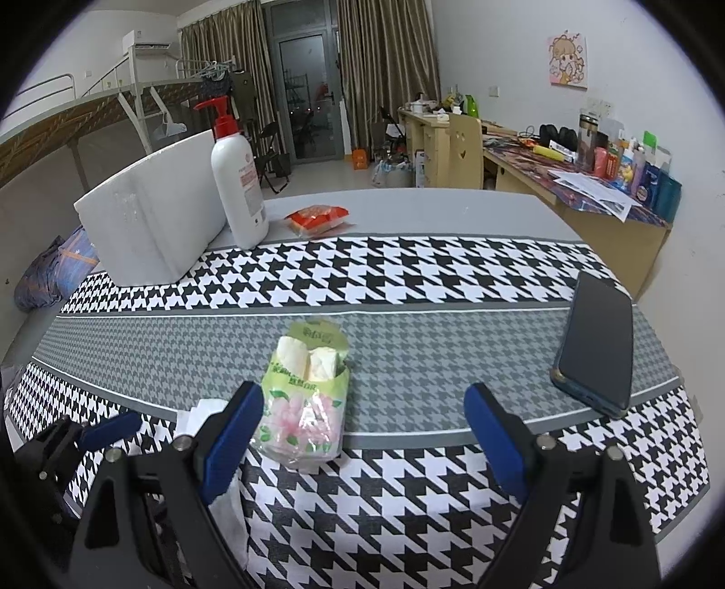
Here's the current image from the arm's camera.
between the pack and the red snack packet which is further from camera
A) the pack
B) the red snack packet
B)
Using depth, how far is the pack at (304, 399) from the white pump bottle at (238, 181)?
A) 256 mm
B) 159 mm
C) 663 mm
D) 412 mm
A)
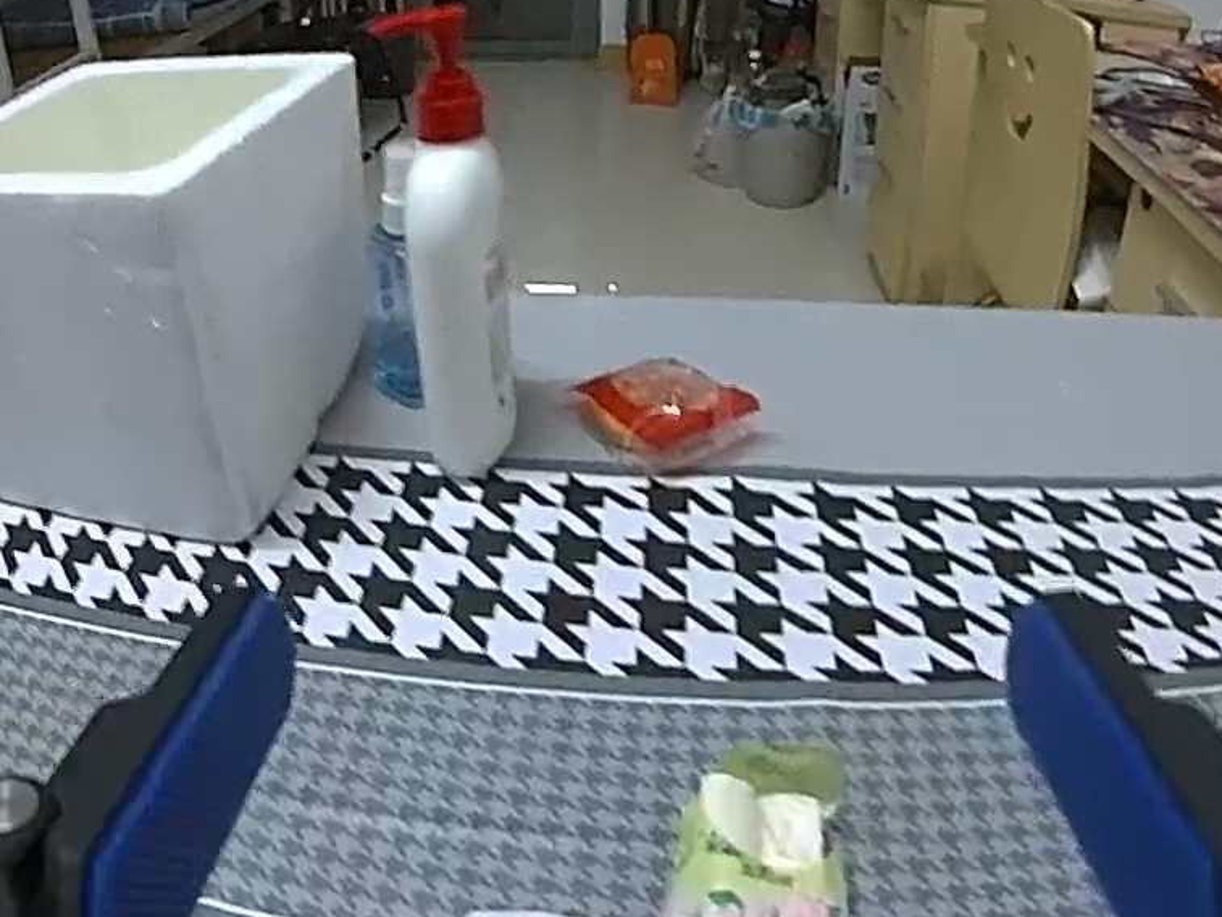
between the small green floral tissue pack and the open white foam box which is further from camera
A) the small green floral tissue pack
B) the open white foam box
B)
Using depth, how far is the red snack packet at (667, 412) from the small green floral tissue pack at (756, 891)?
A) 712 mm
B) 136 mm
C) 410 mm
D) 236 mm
D)
